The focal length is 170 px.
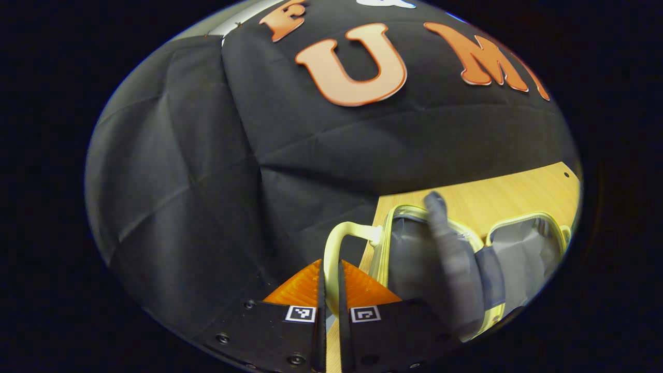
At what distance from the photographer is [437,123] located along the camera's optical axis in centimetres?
43.2

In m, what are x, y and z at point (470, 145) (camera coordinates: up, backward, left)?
(0.181, -0.422, -0.502)

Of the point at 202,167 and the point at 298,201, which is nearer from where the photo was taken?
the point at 202,167

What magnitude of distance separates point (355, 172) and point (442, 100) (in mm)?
455

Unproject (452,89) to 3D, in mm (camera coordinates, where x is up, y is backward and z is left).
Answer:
(373, -333, -396)

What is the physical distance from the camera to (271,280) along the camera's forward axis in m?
0.571

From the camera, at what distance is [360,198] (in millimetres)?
711

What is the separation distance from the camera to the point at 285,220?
72.9 cm

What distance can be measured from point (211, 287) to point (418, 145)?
0.874 m

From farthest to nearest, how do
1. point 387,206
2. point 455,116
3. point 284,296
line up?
point 387,206 > point 455,116 > point 284,296

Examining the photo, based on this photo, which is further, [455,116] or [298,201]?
[298,201]

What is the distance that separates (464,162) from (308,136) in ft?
2.006

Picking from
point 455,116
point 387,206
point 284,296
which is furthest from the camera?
point 387,206

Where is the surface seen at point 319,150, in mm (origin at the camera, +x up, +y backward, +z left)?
(171, -621, 45)

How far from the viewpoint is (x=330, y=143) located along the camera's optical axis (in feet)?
1.962

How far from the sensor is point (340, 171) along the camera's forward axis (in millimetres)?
656

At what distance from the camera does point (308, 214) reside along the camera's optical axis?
0.735 metres

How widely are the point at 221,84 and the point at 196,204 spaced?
23.22 inches

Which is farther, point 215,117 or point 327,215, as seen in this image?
point 327,215

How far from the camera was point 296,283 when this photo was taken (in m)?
0.093

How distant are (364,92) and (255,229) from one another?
69.1 centimetres

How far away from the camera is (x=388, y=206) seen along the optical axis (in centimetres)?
60.6

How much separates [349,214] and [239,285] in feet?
1.868
